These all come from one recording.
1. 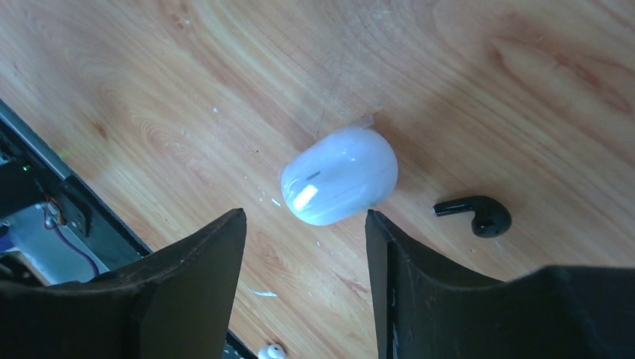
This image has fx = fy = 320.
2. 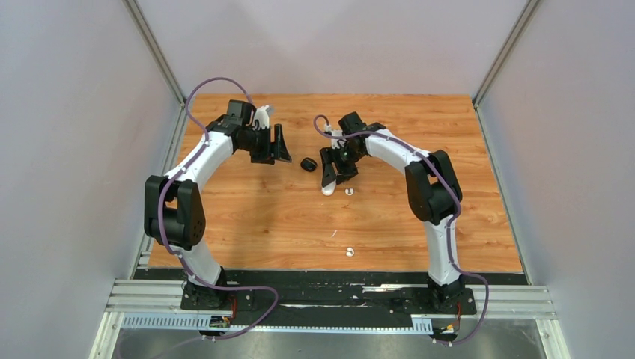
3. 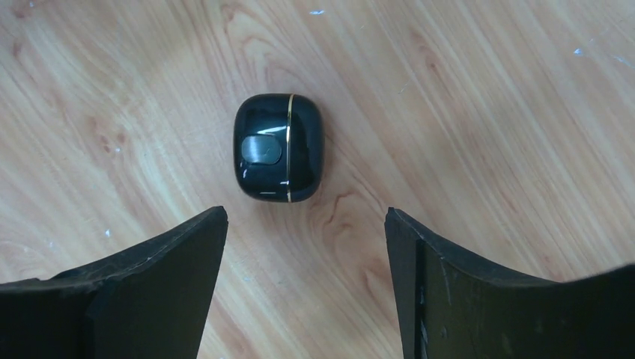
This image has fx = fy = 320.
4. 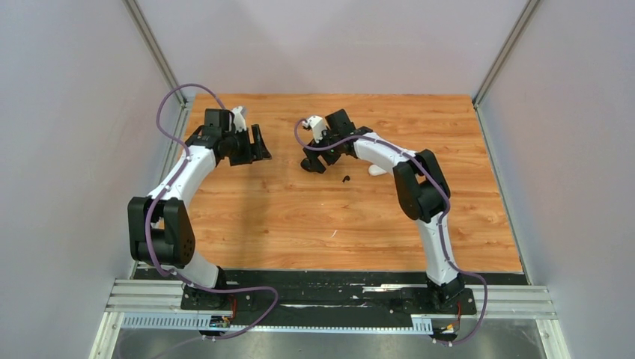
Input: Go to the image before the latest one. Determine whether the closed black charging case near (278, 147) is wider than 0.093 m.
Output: No.
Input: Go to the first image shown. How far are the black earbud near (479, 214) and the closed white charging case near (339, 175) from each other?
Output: I get 0.062 m.
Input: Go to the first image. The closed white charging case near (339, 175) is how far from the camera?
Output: I'd say 0.143 m.
